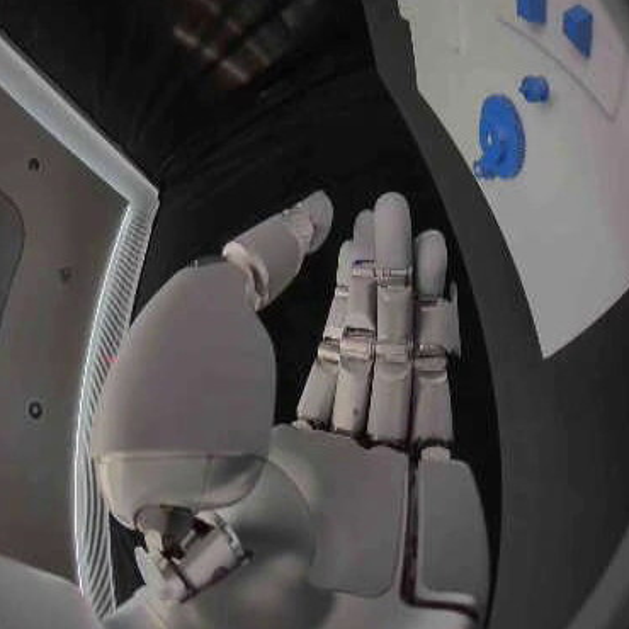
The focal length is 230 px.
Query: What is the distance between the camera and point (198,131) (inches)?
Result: That's 45.2 inches.
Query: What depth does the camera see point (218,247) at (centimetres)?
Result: 99.4 centimetres.
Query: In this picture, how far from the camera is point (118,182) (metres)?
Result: The depth is 1.215 metres.
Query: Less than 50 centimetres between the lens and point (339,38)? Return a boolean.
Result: false
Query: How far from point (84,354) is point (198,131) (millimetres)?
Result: roughly 1362 millimetres
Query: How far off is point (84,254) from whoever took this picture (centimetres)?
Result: 101.5 centimetres from the camera.
